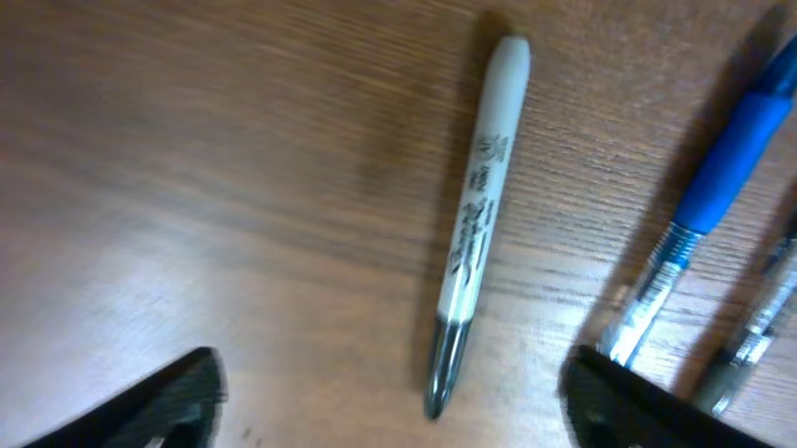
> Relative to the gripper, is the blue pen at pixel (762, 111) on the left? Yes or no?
no
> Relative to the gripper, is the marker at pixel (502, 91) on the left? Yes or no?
no
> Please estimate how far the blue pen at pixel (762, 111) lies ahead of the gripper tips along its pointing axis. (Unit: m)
~0.040 meters
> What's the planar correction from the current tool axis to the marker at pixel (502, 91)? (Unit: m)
0.028 meters right / 0.057 meters up
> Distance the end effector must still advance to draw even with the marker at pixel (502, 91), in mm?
~40 millimeters
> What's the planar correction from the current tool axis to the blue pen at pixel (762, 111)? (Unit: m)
0.099 meters right / 0.052 meters up
